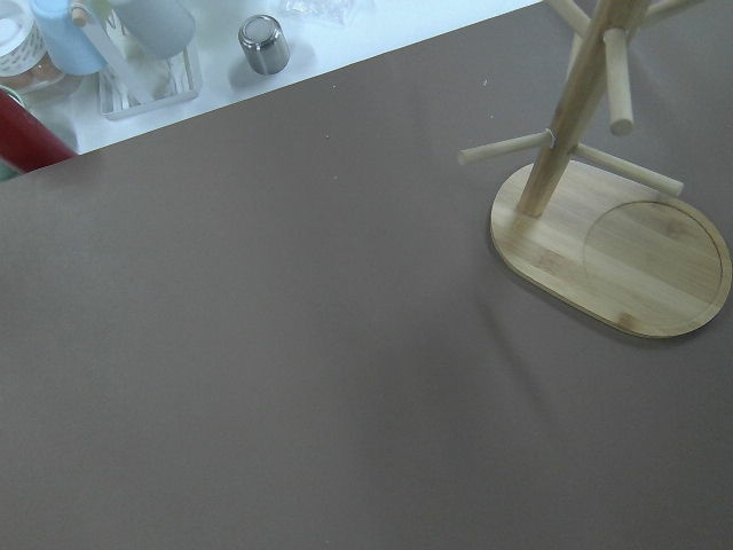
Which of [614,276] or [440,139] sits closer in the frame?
[614,276]

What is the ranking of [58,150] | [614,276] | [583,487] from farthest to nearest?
1. [58,150]
2. [614,276]
3. [583,487]

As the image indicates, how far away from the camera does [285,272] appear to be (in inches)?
20.39

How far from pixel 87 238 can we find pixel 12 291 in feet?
0.298

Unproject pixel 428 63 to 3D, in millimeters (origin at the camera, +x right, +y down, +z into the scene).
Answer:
(67, -231, 575)

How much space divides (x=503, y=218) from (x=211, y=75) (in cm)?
46.3

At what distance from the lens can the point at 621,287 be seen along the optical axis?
47.5 cm

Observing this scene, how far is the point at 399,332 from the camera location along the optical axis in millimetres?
489

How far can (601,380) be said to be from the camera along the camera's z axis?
0.458 meters

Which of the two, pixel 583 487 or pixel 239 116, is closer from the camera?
pixel 583 487

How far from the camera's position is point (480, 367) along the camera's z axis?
47.2 cm

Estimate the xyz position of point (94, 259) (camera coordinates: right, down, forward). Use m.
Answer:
(-0.277, -0.019, 0.542)

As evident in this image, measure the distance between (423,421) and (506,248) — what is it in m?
0.175

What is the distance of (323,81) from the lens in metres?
0.581

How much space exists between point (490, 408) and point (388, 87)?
0.345 meters

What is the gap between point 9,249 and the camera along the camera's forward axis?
0.555m

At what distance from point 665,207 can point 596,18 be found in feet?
0.883

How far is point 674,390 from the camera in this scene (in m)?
0.450

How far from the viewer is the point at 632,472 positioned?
1.425 feet

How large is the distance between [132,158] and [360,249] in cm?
27.2

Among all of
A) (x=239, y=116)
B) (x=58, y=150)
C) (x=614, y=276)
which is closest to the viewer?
(x=614, y=276)

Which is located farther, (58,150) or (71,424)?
(58,150)

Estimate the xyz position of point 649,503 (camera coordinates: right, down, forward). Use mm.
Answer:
(227, 181, 426)
